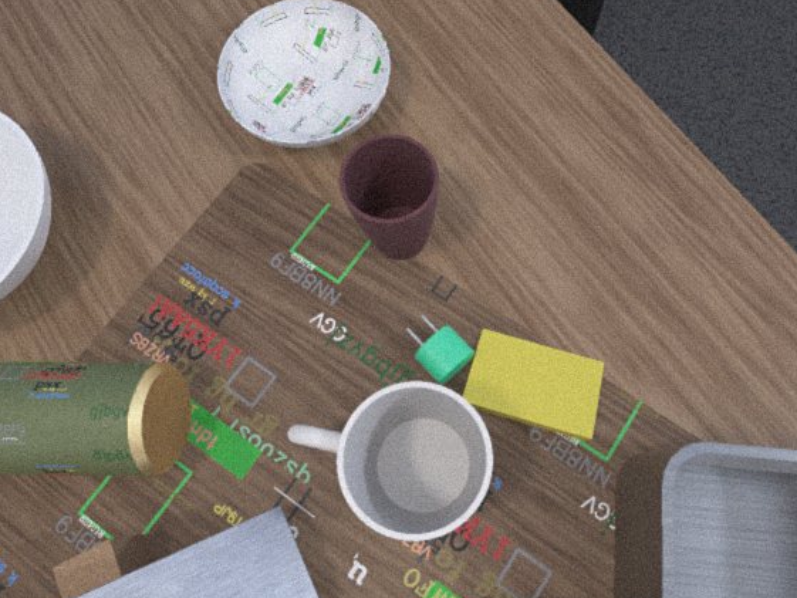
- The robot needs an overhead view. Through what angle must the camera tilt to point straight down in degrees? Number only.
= 20
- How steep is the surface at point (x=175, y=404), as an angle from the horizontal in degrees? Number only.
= 90
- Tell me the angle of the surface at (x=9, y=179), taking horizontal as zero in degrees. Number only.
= 46
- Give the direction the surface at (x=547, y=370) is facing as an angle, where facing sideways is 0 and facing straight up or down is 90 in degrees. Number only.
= 73
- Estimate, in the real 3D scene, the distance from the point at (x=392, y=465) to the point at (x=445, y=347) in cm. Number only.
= 8.1
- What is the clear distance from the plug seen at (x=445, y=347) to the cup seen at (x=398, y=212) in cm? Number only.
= 4.3
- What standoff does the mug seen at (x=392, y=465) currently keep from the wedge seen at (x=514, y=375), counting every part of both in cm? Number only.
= 1.1
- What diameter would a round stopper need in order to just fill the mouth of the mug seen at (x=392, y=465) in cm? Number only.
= 7.1
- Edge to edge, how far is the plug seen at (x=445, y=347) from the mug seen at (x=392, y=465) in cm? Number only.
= 1.6
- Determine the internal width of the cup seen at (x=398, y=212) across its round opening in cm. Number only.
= 5.2
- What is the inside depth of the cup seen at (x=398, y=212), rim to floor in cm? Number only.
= 6.8
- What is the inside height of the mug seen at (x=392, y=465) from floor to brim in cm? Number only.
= 7.8
